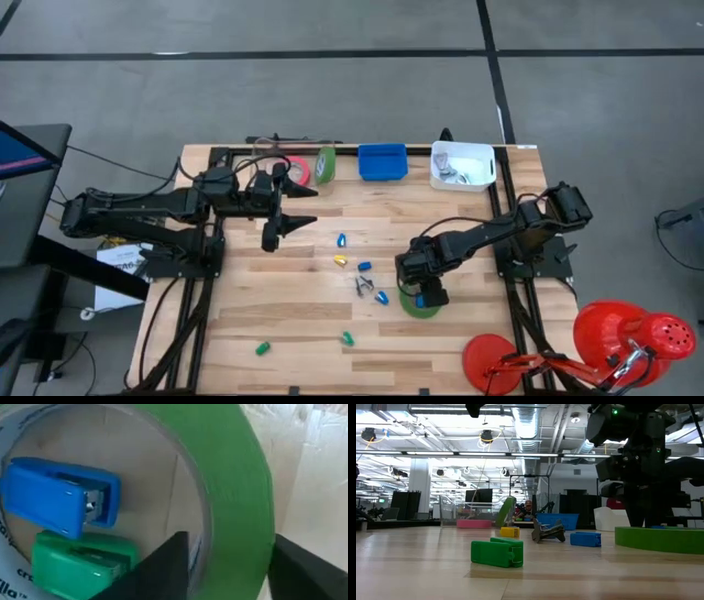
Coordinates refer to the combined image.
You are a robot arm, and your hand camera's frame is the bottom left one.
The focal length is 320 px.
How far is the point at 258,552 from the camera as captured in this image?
0.092 m

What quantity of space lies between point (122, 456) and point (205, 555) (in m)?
0.049

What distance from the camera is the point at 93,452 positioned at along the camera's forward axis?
11.7cm

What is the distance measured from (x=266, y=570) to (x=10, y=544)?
95 millimetres

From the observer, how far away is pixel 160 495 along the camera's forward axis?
0.391 ft

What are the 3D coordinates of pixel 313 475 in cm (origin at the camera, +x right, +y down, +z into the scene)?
(5.1, -1.0, 11.1)

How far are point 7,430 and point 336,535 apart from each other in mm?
120

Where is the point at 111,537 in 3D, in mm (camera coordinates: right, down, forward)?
(-23, 14, 123)

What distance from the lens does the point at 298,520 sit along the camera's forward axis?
0.116 metres

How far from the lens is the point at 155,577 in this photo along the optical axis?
2.87 inches

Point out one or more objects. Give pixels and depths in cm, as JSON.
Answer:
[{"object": "small green stapler", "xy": [81, 565], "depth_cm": 10.7}, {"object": "flat green tape roll", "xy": [247, 481], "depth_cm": 8.7}, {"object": "small blue stapler", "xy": [62, 498], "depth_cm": 9.7}]

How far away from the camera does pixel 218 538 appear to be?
3.61 inches

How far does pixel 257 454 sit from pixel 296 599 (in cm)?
3.9

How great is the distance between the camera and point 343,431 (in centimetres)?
10.6

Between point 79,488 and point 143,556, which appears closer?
point 79,488

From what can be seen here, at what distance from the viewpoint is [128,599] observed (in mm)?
64

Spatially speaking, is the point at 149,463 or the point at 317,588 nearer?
the point at 317,588

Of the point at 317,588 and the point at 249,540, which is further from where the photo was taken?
the point at 249,540
